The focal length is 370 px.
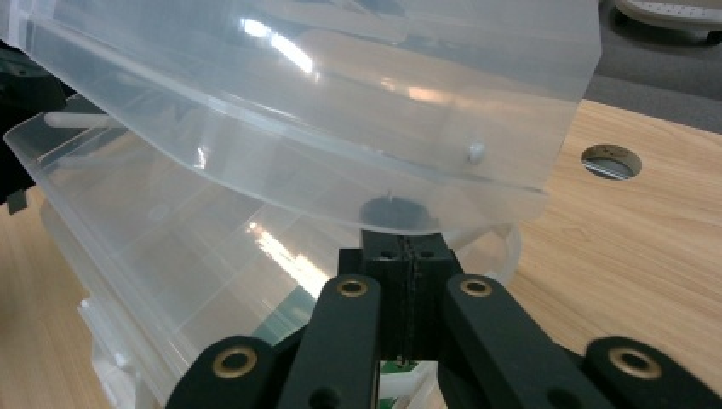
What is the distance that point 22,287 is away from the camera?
0.373 meters

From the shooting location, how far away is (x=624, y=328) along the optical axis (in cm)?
25.0

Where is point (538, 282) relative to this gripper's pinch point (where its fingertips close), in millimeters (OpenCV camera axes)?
(128, 50, 170)

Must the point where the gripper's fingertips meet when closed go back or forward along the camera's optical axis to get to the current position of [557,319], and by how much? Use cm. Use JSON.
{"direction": "forward", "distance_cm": 14.9}

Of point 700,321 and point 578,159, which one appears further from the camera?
point 578,159

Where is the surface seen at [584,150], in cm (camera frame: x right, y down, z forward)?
(22.1, -5.4, 35.9)

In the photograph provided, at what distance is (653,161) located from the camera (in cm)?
33.6

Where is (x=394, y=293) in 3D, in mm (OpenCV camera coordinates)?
(8, 20, 83)

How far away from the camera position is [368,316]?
6.5 centimetres

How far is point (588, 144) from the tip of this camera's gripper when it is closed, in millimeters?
340

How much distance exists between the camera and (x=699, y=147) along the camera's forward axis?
1.106 ft

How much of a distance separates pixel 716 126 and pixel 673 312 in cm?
123.2

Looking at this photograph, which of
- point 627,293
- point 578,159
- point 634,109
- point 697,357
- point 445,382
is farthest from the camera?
point 634,109

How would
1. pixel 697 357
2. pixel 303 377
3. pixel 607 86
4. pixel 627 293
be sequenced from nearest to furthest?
pixel 303 377
pixel 697 357
pixel 627 293
pixel 607 86

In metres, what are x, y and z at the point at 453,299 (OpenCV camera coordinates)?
(0.018, 0.018, 0.070)

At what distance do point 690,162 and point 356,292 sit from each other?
39.4 centimetres

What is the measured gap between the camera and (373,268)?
0.271 ft

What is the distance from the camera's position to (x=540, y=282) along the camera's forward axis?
0.924 feet

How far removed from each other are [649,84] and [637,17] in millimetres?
380

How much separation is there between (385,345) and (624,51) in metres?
1.793

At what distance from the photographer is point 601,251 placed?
289 millimetres

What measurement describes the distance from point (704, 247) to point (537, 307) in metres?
0.136

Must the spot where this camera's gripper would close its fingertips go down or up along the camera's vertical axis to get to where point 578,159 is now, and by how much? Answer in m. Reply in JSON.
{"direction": "up", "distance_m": 0.053}

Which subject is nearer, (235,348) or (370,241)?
(235,348)

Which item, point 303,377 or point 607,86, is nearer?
point 303,377

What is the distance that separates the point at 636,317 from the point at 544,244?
0.255ft

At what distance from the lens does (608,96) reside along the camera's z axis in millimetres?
1270
